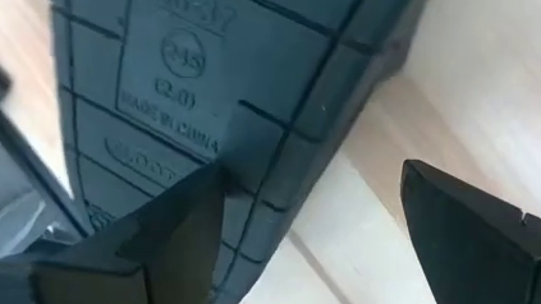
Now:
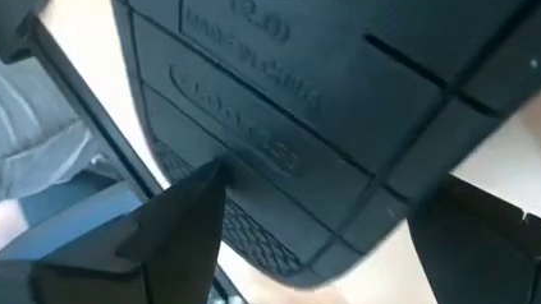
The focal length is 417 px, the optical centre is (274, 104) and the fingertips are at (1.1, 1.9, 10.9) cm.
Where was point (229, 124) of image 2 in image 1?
[153, 176]
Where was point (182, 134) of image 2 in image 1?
[113, 194]
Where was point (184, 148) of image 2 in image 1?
[114, 206]
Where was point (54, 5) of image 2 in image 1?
[12, 95]
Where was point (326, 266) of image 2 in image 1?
[235, 284]
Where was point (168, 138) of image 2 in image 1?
[99, 200]
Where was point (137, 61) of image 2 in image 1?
[75, 136]
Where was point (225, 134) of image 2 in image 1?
[150, 186]
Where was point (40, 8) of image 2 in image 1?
[0, 98]
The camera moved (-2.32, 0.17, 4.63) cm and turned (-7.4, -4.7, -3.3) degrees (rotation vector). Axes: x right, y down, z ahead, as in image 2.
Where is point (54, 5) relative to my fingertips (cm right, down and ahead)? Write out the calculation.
Match in image 1: (12, 95)
Lens distortion: small
With the camera's turn undone = (12, 95) rotated by (7.4, 4.7, 3.3) degrees = (57, 29)
Parallax in y = 29 - 5 = 24 px
Pixels from centre = 29 - 104 = -75 px
Depth = (focal length × move down - pixels from centre × move ahead) / parallax = (417 × 0.17 - (-75) × 4.63) / 24 = (70.89 - (-347.25)) / 24 = 418.14 / 24 = 17.4 cm
Right of the camera = (x - centre x) × depth / focal length = (54 - 274) × 17.4 / 417 = -9.2 cm
Down from the camera = (y - centre y) × depth / focal length = (5 - 104) × 17.4 / 417 = -4.1 cm
Offset = (right, down, depth) - fingertips = (-9.2, -4.1, 17.4) - (1.1, 1.9, 10.9) = (-10.3, -6.0, 6.5) cm
Would closing now pinch that exact spot? no
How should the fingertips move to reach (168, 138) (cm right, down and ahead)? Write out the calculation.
Match in image 1: (99, 200)
Lens distortion: small
With the camera's turn undone = (99, 200) rotated by (7.4, 4.7, 3.3) degrees = (137, 134)
Parallax in x = 137 - 168 = -31 px
Pixels from centre = 137 - 274 = -137 px
Depth = (focal length × move right - pixels from centre × move ahead) / parallax = (417 × (-2.32) - (-137) × 4.63) / (-31) = (-967.44 - (-634.31)) / (-31) = -333.13 / (-31) = 10.7 cm
Right of the camera = (x - centre x) × depth / focal length = (168 - 274) × 10.7 / 417 = -2.7 cm
Down from the camera = (y - centre y) × depth / focal length = (138 - 104) × 10.7 / 417 = 0.9 cm
Offset = (right, down, depth) - fingertips = (-2.7, 0.9, 10.7) - (1.1, 1.9, 10.9) = (-3.8, -1.0, -0.2) cm
Would closing now pinch that exact spot? maybe
